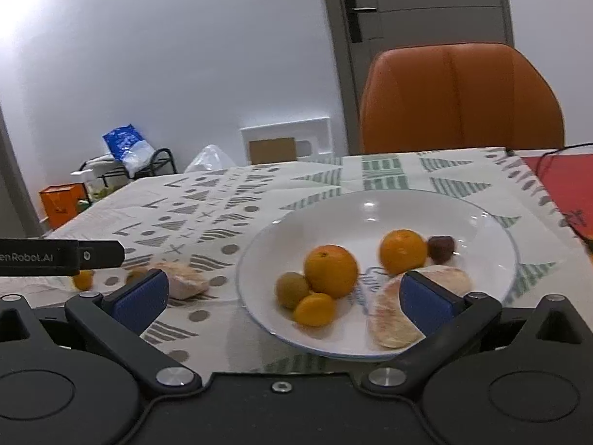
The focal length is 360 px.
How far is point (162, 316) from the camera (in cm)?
28.5
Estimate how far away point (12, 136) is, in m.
2.19
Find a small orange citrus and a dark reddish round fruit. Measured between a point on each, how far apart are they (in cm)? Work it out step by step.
Small orange citrus: at (329, 264), depth ~ 25.4 cm
Dark reddish round fruit: at (440, 245), depth ~ 26.5 cm
Offset across the image ~ 9.1 cm
Depth offset = 26.5 - 25.4 = 1.1 cm
Straight-line distance = sqrt(offset across the image**2 + depth offset**2) = sqrt(9.1**2 + 1.1**2) = 9.2 cm
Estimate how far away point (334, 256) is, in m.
0.26
